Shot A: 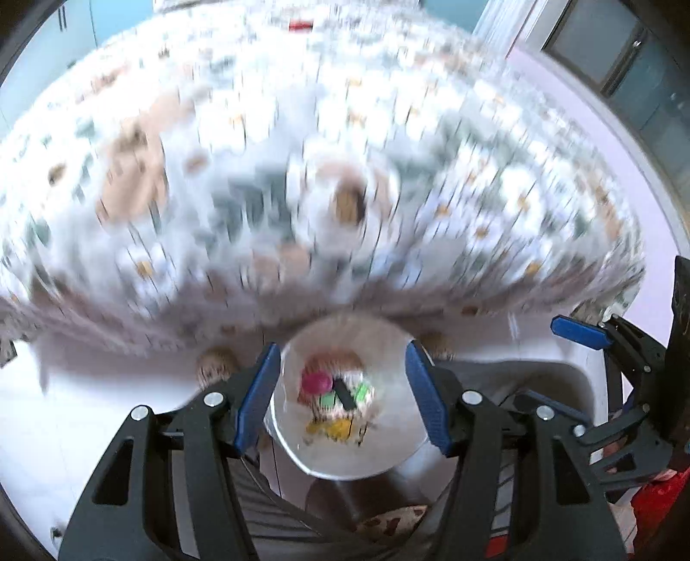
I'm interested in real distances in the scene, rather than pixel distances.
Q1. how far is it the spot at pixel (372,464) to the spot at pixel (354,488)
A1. 7.3 inches

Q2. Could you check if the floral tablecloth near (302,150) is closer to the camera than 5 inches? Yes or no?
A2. No

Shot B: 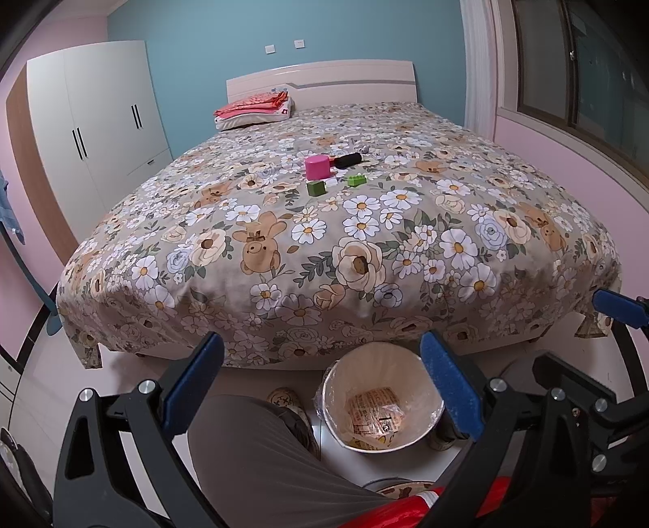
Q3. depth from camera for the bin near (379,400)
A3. 25.8 inches

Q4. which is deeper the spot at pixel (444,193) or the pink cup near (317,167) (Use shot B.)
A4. The pink cup near (317,167)

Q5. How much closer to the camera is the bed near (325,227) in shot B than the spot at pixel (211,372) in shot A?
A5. 3.8 inches

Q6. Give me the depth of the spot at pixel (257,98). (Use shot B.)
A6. 64.5 inches

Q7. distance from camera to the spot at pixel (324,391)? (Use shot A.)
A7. 22.5 inches

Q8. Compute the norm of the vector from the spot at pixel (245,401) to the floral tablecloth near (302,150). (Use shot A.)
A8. 6.2 inches

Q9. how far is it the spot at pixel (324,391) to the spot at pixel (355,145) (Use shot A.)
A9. 20.9 inches

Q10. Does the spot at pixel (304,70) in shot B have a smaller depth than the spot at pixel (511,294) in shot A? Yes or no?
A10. No

